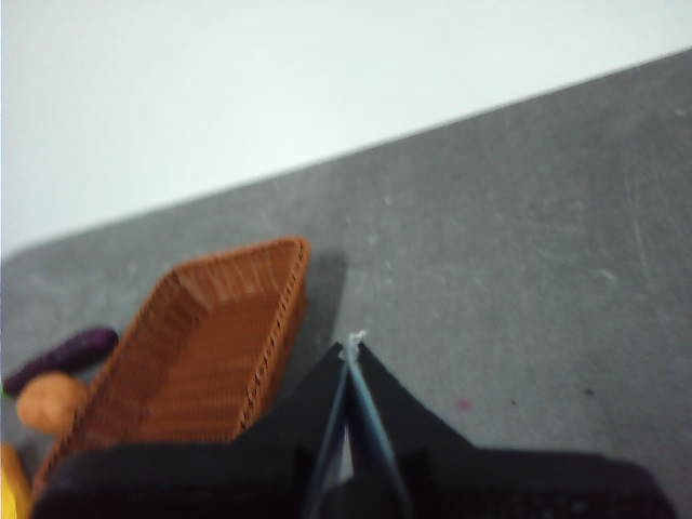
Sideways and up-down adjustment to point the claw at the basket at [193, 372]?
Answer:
Left: 17.0 centimetres / down: 22.7 centimetres.
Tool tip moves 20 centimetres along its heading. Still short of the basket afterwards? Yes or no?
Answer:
Yes.
